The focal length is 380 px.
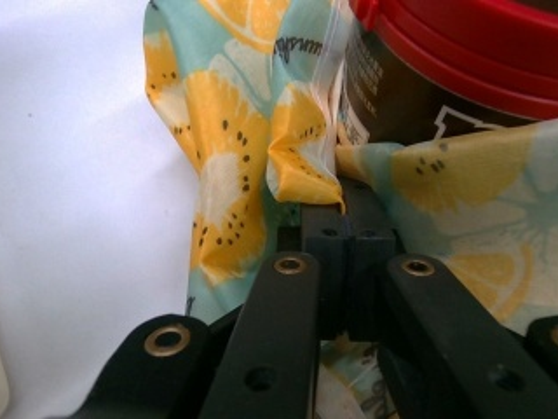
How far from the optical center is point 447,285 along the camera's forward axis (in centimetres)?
6.7

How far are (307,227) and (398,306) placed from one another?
0.094 feet

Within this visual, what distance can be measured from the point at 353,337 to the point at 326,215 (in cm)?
2.9

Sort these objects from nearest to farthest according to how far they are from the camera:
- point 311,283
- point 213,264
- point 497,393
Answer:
1. point 497,393
2. point 311,283
3. point 213,264

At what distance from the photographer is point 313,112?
10.8cm

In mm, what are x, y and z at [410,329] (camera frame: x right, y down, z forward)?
(22, 20, 62)

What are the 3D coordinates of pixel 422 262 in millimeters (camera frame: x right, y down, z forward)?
(29, 11, 74)

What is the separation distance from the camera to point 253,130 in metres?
0.107

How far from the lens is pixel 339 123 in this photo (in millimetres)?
119

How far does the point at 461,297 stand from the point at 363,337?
0.029 m

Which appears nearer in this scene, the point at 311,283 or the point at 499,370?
the point at 499,370

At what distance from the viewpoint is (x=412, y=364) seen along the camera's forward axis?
0.069 m

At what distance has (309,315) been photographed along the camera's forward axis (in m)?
0.062

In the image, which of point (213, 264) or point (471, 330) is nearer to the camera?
point (471, 330)

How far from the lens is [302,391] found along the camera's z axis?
1.90 inches

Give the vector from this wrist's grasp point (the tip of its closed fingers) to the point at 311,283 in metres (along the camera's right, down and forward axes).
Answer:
(-0.013, 0.012, -0.040)

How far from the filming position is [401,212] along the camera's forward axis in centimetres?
9.8

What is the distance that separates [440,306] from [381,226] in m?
0.027

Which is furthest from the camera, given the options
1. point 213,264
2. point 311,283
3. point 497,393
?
point 213,264

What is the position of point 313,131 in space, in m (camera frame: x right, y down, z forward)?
(0.010, -0.022, 0.108)

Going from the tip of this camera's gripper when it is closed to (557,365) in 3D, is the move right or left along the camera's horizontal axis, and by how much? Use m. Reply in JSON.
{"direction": "right", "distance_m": 0.022}

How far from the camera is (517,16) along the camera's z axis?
0.207 ft

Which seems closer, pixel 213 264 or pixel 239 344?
pixel 239 344

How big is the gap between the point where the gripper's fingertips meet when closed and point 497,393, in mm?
69
